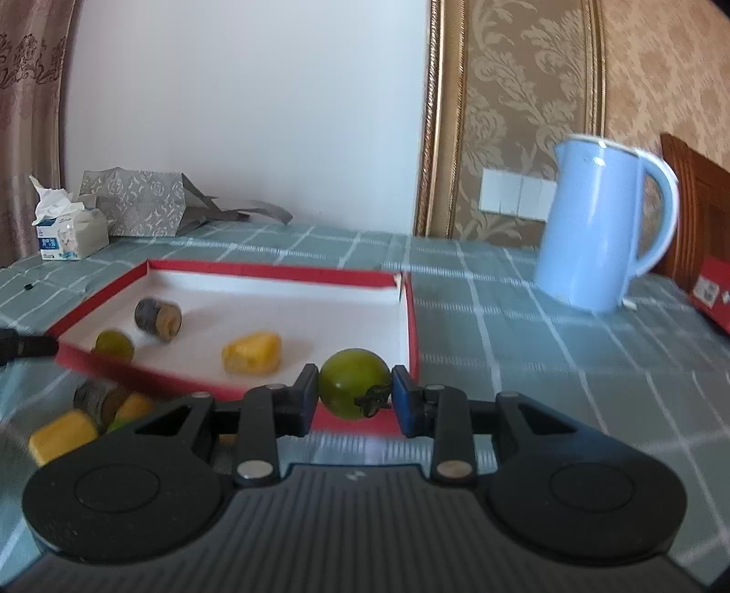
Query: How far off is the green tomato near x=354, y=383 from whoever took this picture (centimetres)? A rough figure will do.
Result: ~13 centimeters
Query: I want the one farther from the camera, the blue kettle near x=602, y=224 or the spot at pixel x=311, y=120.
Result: The spot at pixel x=311, y=120
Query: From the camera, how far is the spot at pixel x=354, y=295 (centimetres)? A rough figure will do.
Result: ~37 centimeters
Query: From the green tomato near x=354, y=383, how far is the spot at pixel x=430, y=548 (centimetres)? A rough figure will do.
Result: ~9 centimeters
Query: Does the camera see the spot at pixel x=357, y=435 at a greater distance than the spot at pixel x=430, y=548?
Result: Yes
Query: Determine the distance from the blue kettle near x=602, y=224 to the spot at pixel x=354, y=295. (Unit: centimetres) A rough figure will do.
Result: ~34 centimeters
